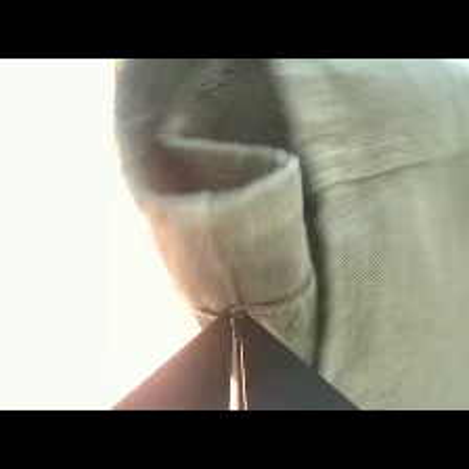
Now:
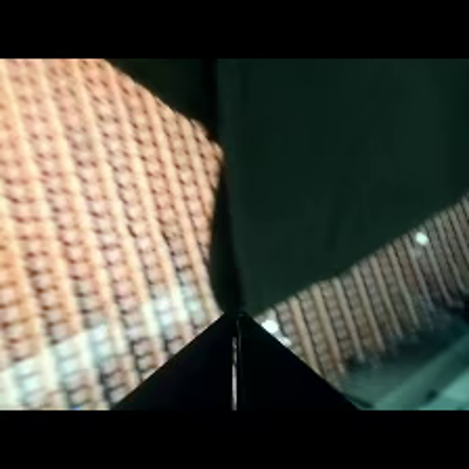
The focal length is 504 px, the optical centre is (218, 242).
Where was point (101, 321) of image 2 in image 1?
out of view
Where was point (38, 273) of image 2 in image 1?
out of view
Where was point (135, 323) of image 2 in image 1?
out of view
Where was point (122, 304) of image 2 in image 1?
out of view
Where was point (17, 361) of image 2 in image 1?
out of view
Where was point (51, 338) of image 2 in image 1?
out of view
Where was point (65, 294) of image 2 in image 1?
out of view
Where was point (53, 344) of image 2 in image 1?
out of view
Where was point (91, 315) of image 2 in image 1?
out of view
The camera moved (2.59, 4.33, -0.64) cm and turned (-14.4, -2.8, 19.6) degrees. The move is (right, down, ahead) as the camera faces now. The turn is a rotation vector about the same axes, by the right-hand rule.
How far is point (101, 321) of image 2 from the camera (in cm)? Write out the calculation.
In image 1: out of view, so can't triangulate
Estimated depth ≈ 23.0 cm
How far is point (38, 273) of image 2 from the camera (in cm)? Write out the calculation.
In image 1: out of view, so can't triangulate
Estimated depth ≈ 21.6 cm
